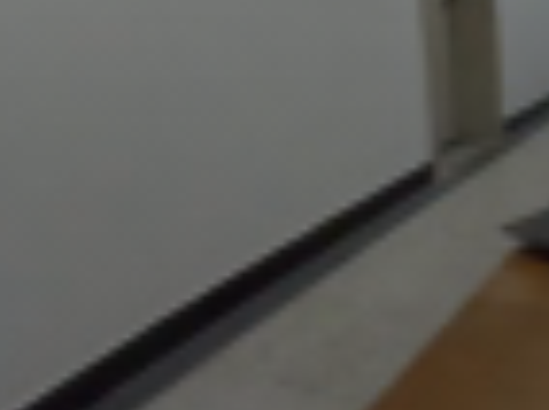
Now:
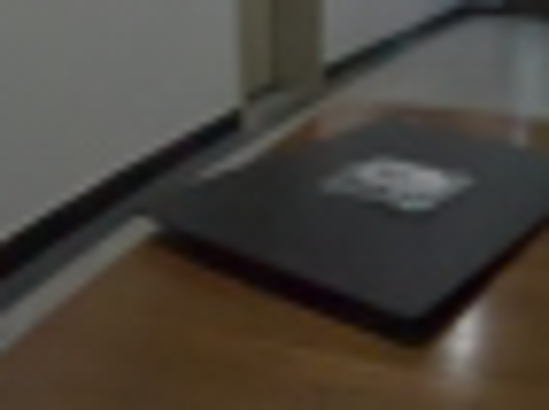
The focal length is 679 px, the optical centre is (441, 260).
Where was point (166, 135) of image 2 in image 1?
[368, 186]
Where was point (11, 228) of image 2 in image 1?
[233, 268]
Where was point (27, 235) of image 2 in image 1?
[247, 275]
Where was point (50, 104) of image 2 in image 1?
[267, 157]
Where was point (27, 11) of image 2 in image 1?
[244, 72]
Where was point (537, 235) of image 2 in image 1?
out of view
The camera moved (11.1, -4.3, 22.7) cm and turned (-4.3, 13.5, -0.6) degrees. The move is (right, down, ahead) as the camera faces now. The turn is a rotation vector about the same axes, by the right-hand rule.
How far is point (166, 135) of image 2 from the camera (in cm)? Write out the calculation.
Match in image 1: (368, 186)
Lens distortion: too large to triangulate
Estimated depth ≈ 250.4 cm
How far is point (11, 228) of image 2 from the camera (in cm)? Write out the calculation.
Match in image 1: (233, 268)
Lens distortion: too large to triangulate
Estimated depth ≈ 176.7 cm
